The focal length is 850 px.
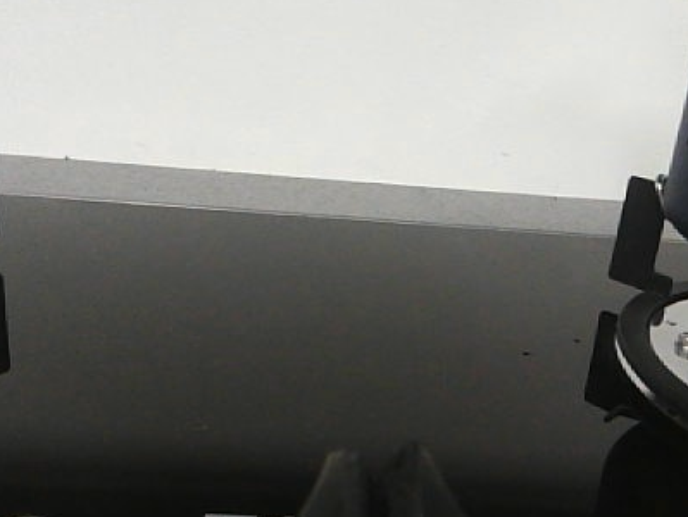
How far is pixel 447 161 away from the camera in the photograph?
1.878ft

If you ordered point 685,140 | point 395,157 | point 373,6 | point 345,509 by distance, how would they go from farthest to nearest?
1. point 395,157
2. point 373,6
3. point 685,140
4. point 345,509

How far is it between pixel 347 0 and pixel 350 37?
22 mm

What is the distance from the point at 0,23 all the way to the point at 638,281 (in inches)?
16.10

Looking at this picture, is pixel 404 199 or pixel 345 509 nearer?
pixel 345 509

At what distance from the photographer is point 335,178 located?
57.8 centimetres

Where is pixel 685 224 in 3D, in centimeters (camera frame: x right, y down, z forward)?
(12.4, -1.2, 30.6)

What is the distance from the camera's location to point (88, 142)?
1.865ft

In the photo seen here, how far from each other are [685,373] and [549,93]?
0.273m

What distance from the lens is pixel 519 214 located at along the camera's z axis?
53.7 centimetres

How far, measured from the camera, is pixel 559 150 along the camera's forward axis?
22.41 inches

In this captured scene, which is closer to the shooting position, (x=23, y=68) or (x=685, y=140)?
(x=685, y=140)

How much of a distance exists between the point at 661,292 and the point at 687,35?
229 millimetres

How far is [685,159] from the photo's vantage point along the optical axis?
30.6 cm

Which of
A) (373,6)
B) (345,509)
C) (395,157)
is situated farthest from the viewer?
(395,157)

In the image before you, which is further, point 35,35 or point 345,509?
point 35,35

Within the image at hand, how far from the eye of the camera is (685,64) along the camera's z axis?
54.8 cm

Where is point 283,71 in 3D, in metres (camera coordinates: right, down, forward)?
(-0.039, -0.120, 0.551)

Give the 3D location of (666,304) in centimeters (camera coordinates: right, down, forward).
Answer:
(14.7, 2.1, 38.4)

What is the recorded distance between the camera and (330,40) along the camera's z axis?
544 mm

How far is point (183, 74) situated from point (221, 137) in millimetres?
45

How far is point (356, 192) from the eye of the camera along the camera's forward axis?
0.555m

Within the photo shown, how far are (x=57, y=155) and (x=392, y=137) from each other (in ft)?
0.723
